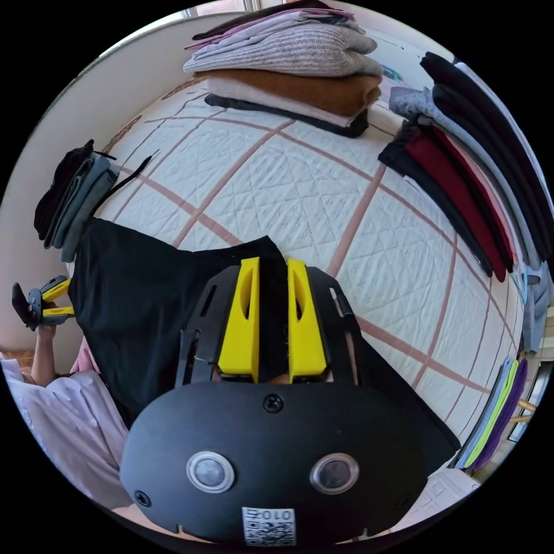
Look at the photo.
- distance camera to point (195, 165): 203 mm
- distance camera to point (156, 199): 198 mm
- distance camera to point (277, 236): 178 mm
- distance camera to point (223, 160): 200 mm
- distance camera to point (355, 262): 172 mm
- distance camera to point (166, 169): 207 mm
